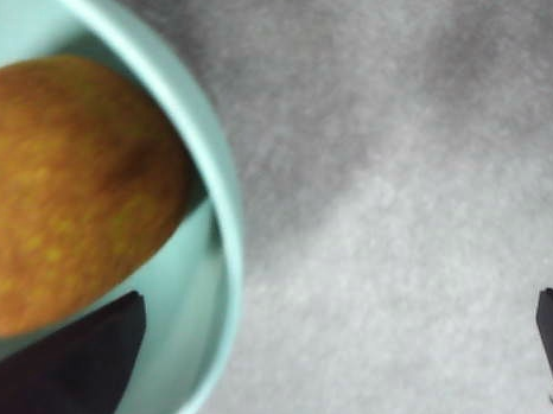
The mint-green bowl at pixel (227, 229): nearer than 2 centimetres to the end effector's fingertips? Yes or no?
No
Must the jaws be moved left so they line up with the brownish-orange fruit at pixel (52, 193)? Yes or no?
Yes
